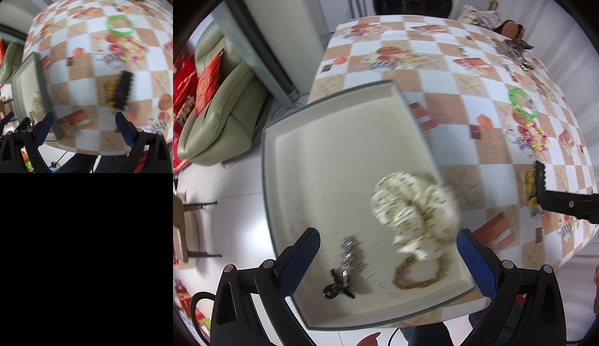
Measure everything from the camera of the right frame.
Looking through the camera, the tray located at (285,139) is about 22.0 cm away.
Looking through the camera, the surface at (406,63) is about 25.6 cm away.
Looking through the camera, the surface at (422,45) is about 27.1 cm away.
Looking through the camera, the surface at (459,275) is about 16.9 cm away.
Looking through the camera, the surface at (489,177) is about 20.1 cm away.
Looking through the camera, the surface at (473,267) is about 7.7 cm away.
